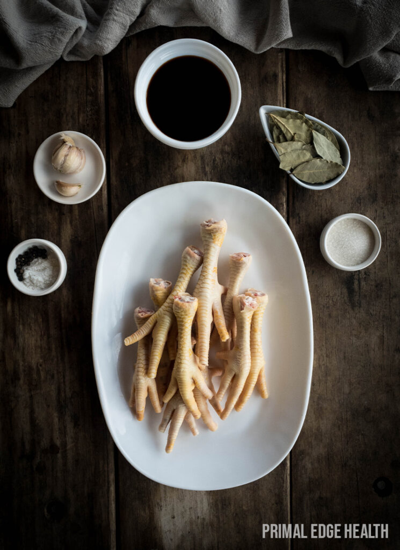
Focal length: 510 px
Q: Let me know whether the white ceramic bowl at pixel (180, 51) exceeds 20 cm in width.
[A] No [B] Yes
A: A
Q: need width of the bowl of sugar at pixel (350, 242)
[A] 3.0 cm [B] 4.4 cm [C] 6.3 cm
A: C
Q: Do you know how wide the pile of bay leaves is?
[A] 13.2 cm [B] 6.4 cm
A: B
Q: Tell me how long the raw chicken foot at pixel (209, 289) is, end to end.
[A] 15.5 cm [B] 22.3 cm
A: A
Q: Let me know the length of the pile of bay leaves.
[A] 9.8 cm [B] 17.5 cm
A: A
Q: Estimate the bowl of soy sauce at pixel (188, 93)'s real width, not how big it looks in the image.
[A] 11.3 cm [B] 5.6 cm [C] 22.6 cm [D] 2.8 cm
A: A
